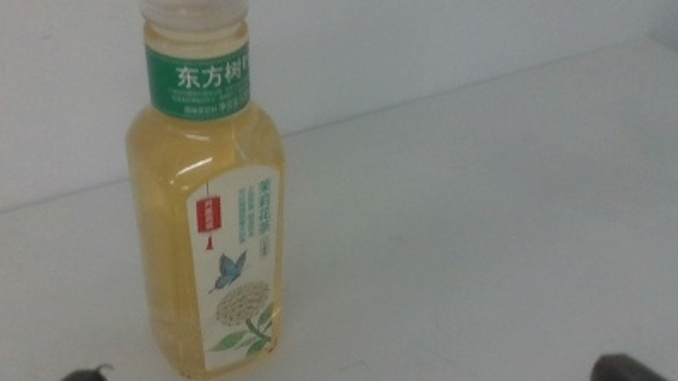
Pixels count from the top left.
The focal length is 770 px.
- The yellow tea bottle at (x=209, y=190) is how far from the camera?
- about 31.9 centimetres
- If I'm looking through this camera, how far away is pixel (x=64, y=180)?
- about 51.0 centimetres
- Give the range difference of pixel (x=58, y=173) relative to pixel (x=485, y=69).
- about -15.8 centimetres
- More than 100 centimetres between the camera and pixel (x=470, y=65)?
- no
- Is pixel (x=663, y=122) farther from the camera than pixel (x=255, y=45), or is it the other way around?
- pixel (x=663, y=122)
